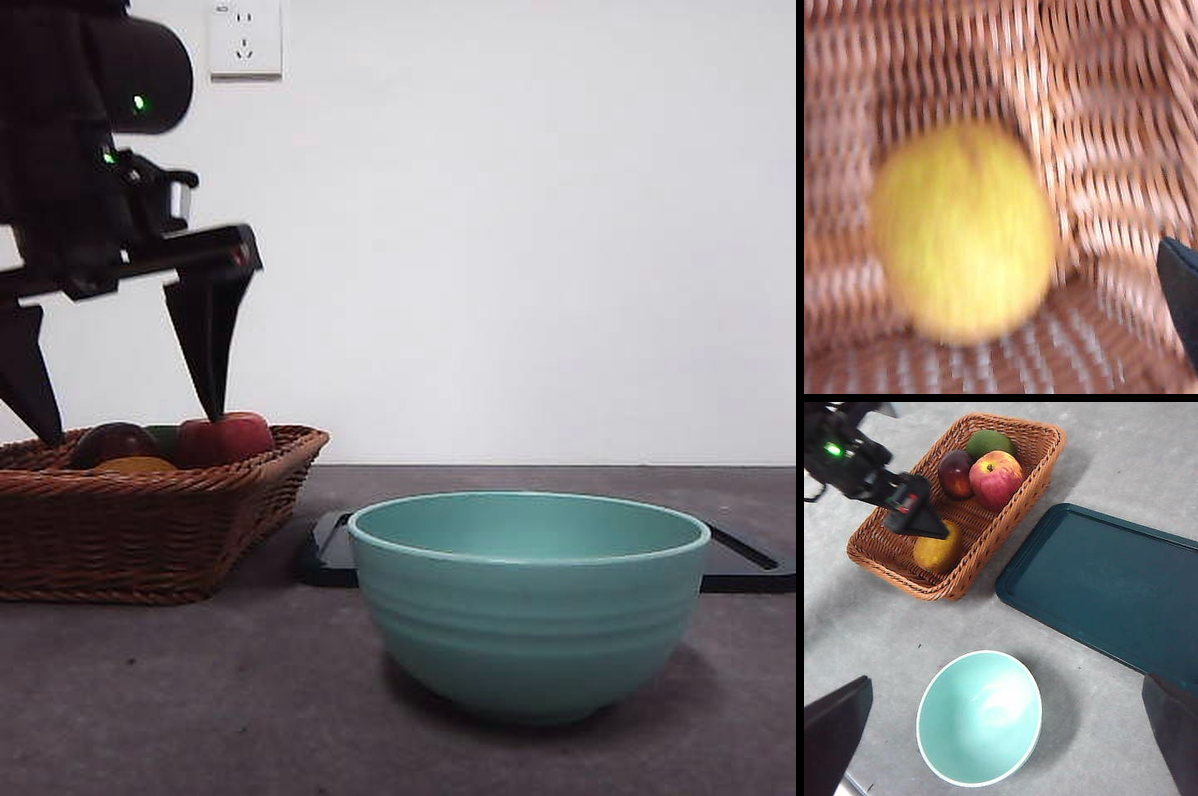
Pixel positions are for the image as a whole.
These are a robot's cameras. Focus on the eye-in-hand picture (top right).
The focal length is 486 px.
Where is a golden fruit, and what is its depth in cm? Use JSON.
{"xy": [963, 234], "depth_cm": 14.6}
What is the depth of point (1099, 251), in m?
0.19
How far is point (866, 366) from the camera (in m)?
0.18
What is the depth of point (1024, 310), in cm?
15.6
